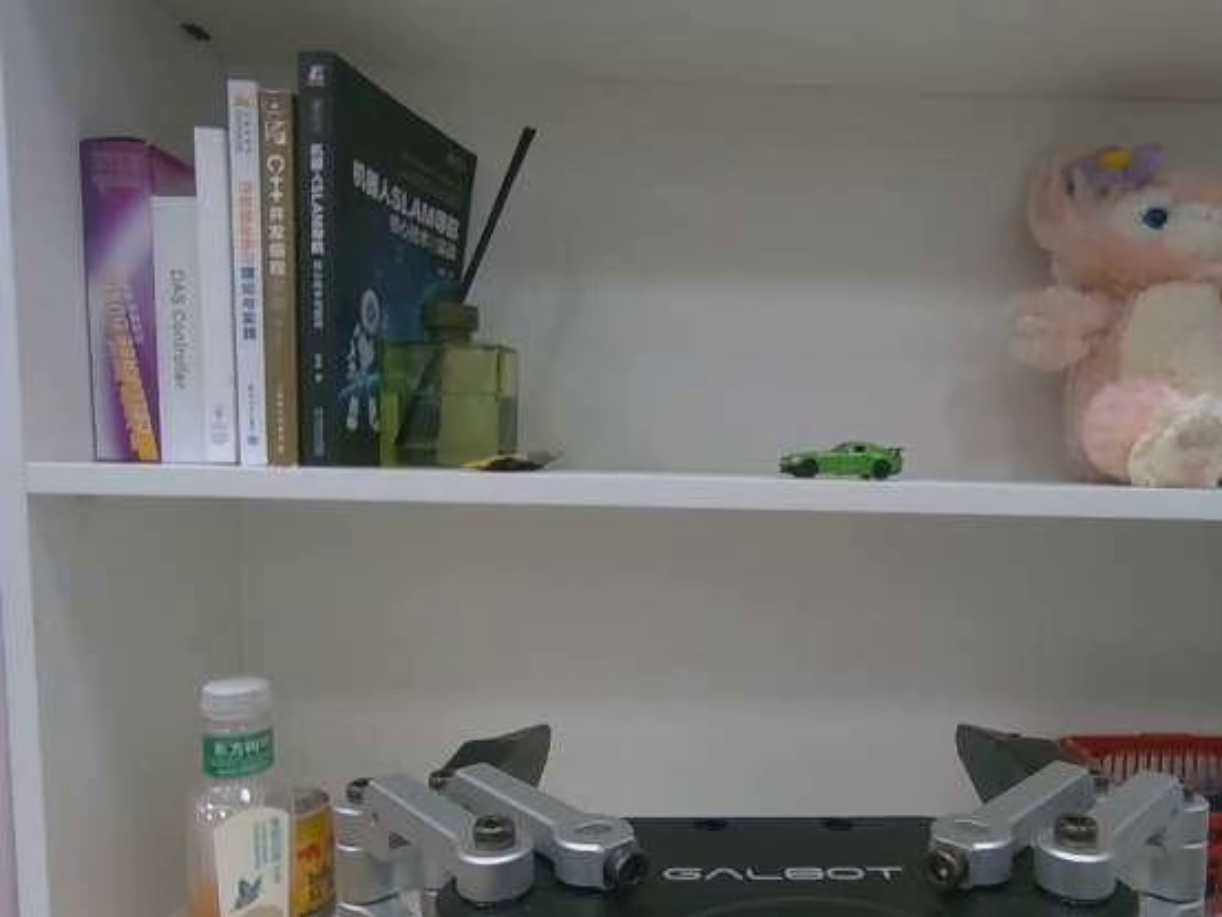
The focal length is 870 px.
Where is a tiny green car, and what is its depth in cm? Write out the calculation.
Location: (840, 462)
Edges: (778, 461), (902, 461)
Span in the image = 902 - 778 = 124 px
Physical span ≈ 8.3 cm
Distance = focal length * physical span / span in the image = 870 * 8.3 / 124 = 58.2 cm
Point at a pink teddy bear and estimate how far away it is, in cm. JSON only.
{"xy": [1170, 332], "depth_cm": 63.6}
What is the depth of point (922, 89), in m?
0.716
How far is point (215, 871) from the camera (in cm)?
54.1
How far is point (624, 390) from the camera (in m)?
0.746
